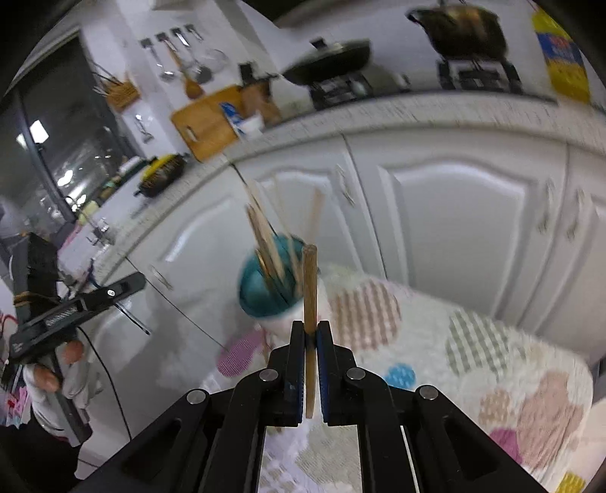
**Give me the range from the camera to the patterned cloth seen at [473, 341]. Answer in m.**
Its depth is about 0.245 m.

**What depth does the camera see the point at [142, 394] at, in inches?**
About 23.6 in from the camera.

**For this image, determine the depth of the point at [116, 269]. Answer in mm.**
It's about 509 mm away.

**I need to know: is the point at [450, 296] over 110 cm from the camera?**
nope

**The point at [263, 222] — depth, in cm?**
The camera is 33.1 cm from the point at [263, 222].

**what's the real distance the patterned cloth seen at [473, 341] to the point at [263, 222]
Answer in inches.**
13.5 in or so.

